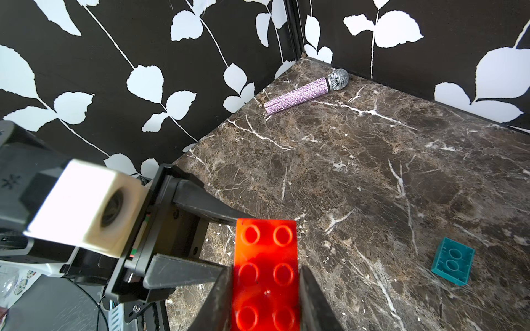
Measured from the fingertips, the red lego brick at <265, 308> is 1.4 cm away.
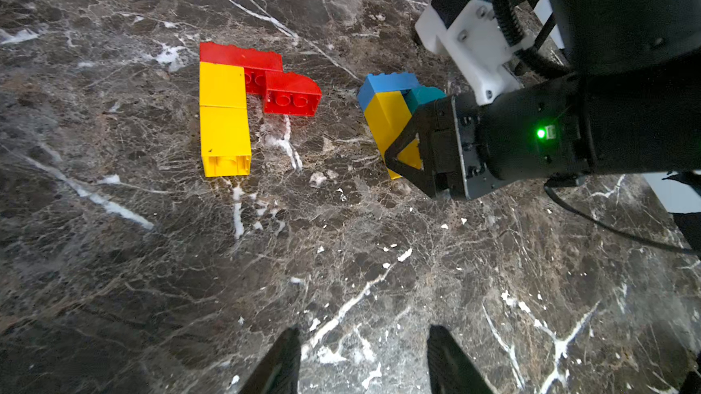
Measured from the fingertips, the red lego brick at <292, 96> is 20.2 cm away.
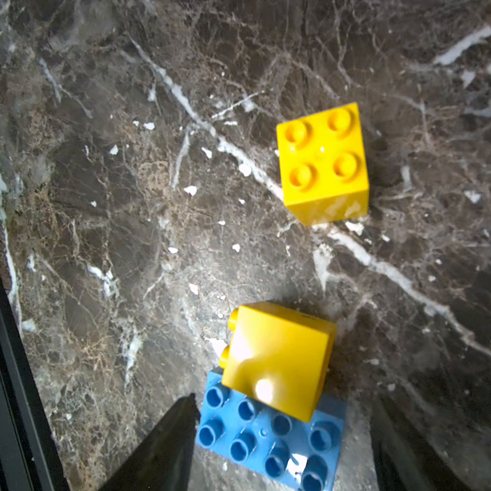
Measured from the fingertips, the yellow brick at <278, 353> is 2.0 cm away.
